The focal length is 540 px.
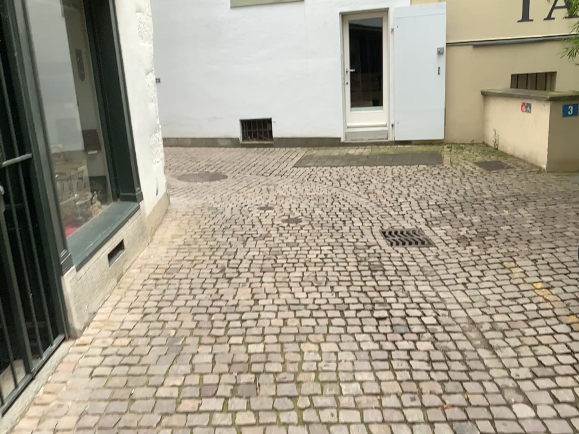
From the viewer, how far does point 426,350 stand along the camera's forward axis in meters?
2.91

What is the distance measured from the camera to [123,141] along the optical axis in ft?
15.1

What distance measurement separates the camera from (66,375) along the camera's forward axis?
2.70m

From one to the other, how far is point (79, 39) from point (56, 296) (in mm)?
2364

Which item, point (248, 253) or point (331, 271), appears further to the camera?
point (248, 253)

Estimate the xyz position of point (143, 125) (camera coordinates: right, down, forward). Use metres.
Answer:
(-1.29, -0.81, 4.80)

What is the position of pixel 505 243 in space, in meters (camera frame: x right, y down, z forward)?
(1.80, 0.22, 4.58)

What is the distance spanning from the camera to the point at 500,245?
4.52 m

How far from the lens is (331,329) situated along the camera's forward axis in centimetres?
316

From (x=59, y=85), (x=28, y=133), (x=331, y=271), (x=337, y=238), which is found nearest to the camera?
(x=28, y=133)

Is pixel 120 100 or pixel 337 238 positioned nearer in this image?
pixel 120 100

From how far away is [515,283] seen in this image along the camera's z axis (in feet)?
12.2

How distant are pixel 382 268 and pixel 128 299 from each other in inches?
73.6

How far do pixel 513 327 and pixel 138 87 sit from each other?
3.49 meters

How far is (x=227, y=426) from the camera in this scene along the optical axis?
2.30 m

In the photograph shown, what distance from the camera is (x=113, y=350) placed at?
296cm

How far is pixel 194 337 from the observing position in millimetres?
3099

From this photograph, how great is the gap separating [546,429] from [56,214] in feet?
8.67

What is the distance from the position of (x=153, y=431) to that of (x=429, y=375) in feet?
4.31

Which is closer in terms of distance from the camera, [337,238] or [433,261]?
[433,261]

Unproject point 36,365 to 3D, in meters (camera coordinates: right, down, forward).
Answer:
(-1.29, 0.76, 2.75)

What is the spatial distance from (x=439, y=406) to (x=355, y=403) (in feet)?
1.21

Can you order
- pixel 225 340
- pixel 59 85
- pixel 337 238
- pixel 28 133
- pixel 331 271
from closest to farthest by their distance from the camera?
pixel 28 133, pixel 225 340, pixel 331 271, pixel 59 85, pixel 337 238
